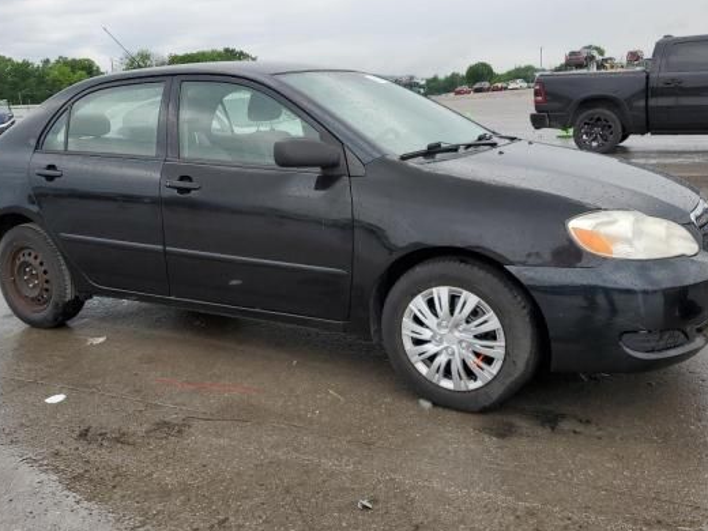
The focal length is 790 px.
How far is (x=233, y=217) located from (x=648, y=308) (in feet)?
6.70

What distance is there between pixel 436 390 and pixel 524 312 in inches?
22.5

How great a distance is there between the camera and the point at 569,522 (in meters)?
2.82

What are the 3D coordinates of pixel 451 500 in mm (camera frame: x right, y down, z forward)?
(361, 872, 2975)

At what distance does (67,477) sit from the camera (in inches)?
127

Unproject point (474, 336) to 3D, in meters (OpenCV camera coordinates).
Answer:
(0.54, 0.32, 3.59)

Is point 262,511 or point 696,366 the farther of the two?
point 696,366

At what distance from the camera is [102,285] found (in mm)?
4774

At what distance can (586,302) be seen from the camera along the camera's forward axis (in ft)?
11.1

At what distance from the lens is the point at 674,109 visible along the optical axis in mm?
12464

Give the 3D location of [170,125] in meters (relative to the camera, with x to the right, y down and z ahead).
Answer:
(-1.02, -0.78, 4.39)

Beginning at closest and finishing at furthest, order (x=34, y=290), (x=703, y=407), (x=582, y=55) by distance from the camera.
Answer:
(x=703, y=407) → (x=34, y=290) → (x=582, y=55)

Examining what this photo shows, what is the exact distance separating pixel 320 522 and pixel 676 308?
171 cm

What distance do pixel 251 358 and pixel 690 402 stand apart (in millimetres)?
2275

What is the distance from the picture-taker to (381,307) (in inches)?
154

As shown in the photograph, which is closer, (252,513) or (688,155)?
(252,513)

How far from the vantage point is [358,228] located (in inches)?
148

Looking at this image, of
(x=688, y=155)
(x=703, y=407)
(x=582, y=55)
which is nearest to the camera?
(x=703, y=407)

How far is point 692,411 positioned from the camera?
3645 millimetres

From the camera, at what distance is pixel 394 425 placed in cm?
360

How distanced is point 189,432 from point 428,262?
134 centimetres

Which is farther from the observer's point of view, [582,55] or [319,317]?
[582,55]

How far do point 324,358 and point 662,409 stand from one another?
1.76m
